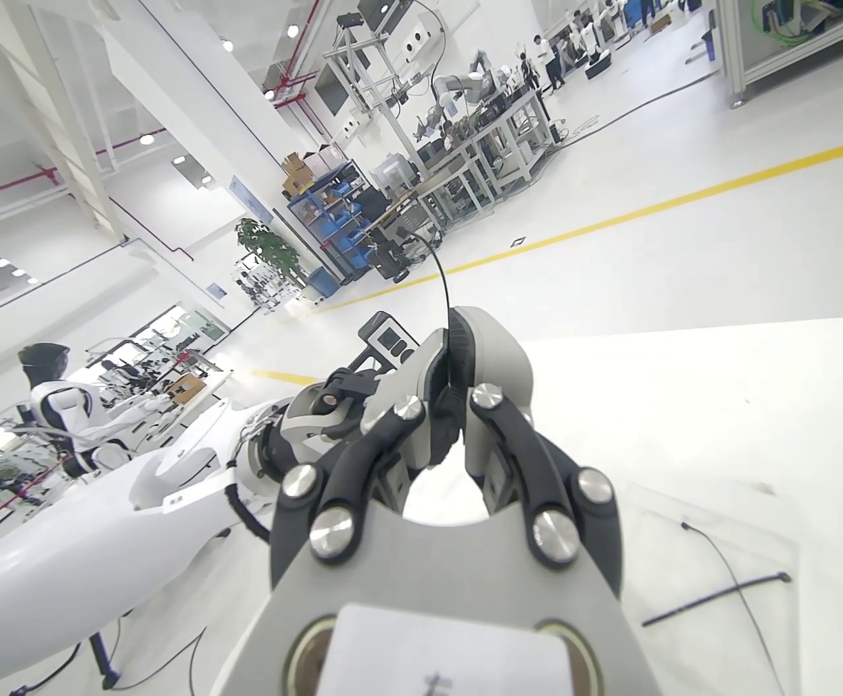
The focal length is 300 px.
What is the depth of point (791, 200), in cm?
126.8
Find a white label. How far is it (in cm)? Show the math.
Position in the image: (382, 651)
Edges: (328, 650), (566, 650)
Apparent size = 566 - 328 = 238 px
Actual size: about 3.7 cm
Distance from the camera = focal length * actual size / apparent size = 300 * 3.7 / 238 = 4.7 cm
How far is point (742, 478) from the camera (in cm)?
23.8
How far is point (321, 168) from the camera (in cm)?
454.4
